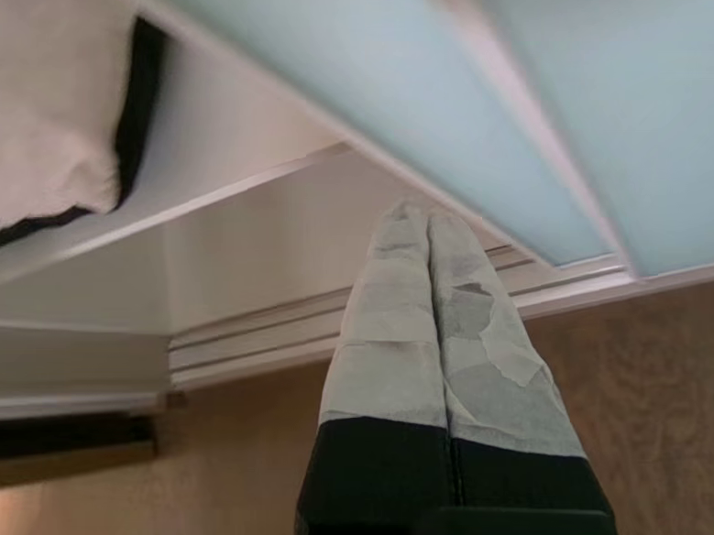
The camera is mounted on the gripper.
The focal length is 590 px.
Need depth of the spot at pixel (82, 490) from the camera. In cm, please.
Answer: approximately 126.9 centimeters
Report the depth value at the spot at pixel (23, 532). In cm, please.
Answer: approximately 134.0 centimeters
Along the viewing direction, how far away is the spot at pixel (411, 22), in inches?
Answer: approximately 8.6 inches
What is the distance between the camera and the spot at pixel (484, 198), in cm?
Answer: approximately 45.0 centimeters
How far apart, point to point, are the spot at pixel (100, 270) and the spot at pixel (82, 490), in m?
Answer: approximately 0.557 meters
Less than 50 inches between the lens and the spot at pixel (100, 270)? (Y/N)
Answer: Y
